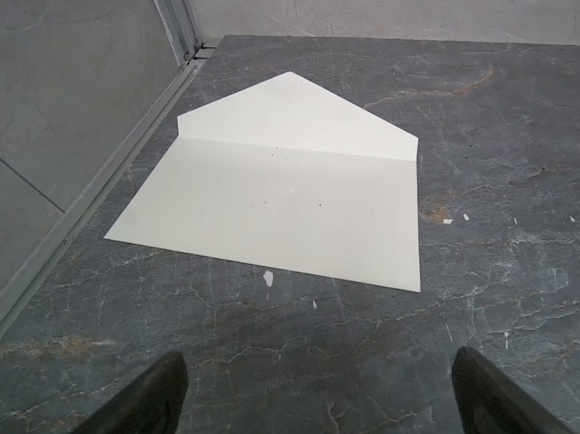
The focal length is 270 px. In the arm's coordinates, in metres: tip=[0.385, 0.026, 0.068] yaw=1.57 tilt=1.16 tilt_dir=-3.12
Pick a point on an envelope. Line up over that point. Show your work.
Envelope: pixel (280, 184)
Where the gripper would land: (321, 397)
Error right in the image ≈ -0.030 m
Error up in the image ≈ 0.137 m
Image right, in the arm's axes = (cos(yaw), sin(yaw)) = (cos(1.57), sin(1.57)) = (0.001, 1.000)
Image up, in the arm's axes = (-sin(yaw), cos(yaw)) = (-1.000, 0.001)
Move = error right × image right + error up × image up = -0.030 × (0.001, 1.000) + 0.137 × (-1.000, 0.001) = (-0.137, -0.030) m
New position = tip + move = (0.385, 0.026) + (-0.137, -0.030) = (0.248, -0.004) m
Length of the move = √((-0.137)² + (-0.030)²) = 0.140 m
Already lined up (within 0.02 m)? 0.140 ≥ 0.02, so no
